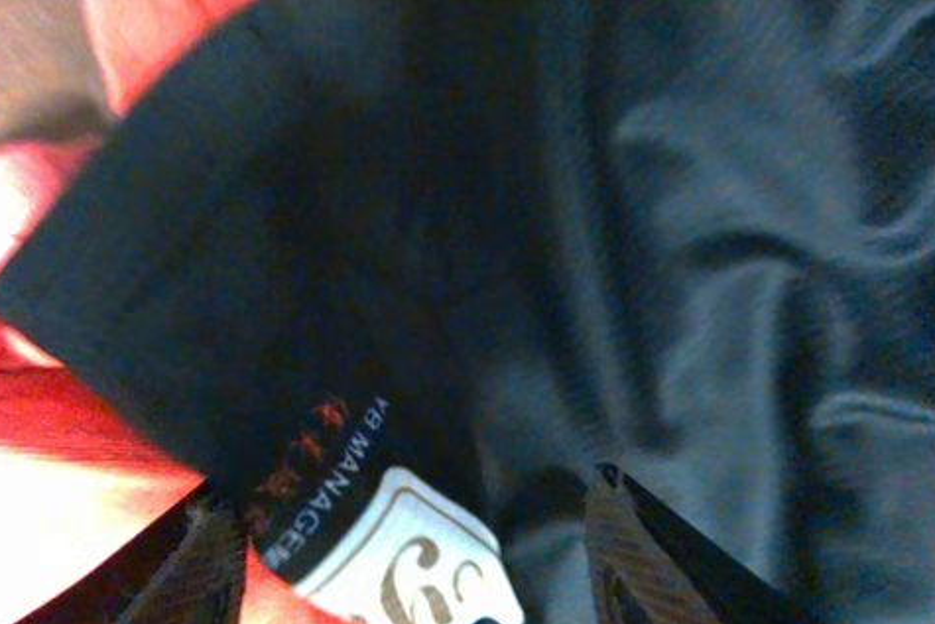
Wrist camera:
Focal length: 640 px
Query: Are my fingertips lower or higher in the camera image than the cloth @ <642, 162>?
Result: lower
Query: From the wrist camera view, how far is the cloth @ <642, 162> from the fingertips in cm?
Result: 7.2 cm
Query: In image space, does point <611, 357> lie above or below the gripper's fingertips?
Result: above
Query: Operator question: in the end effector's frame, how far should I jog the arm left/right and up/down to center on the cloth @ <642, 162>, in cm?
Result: 4.1 cm to the right and 4.4 cm up
